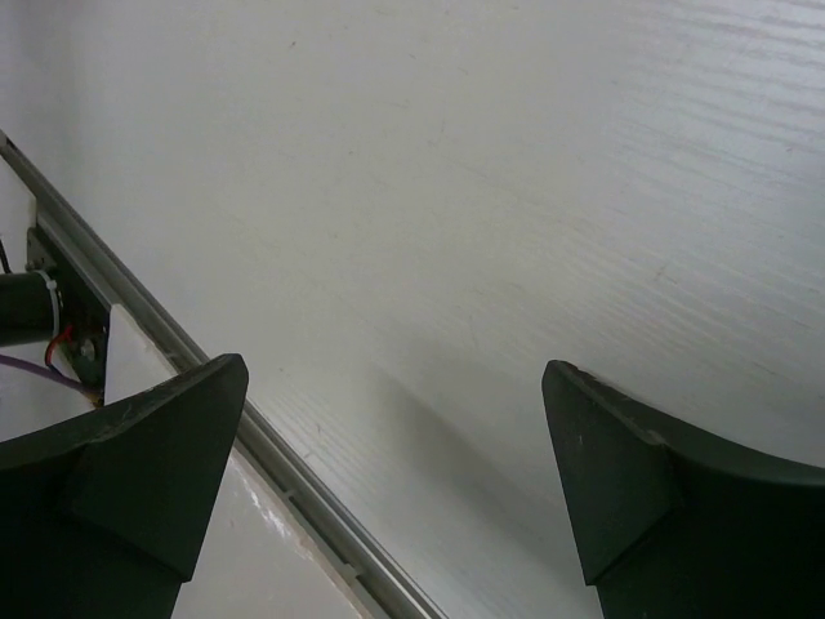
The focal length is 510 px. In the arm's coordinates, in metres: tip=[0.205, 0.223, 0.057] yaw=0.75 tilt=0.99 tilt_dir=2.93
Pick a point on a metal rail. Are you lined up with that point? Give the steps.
Metal rail: pixel (382, 586)
Going straight down, the gripper lands at: (477, 351)
Error right in the image ≈ -0.050 m
Error up in the image ≈ -0.119 m
Image right, in the arm's axes = (cos(yaw), sin(yaw)) = (cos(0.75), sin(0.75)) = (0.732, 0.682)
Image up, in the arm's axes = (-sin(yaw), cos(yaw)) = (-0.682, 0.732)
Move = error right × image right + error up × image up = -0.050 × (0.732, 0.682) + (-0.119) × (-0.682, 0.732) = (0.045, -0.121) m
New position = tip + move = (0.205, 0.223) + (0.045, -0.121) = (0.250, 0.102) m
Distance to move = √(0.045² + (-0.121)²) = 0.129 m
Lined up (within 0.02 m)? 0.129 ≥ 0.02, so no
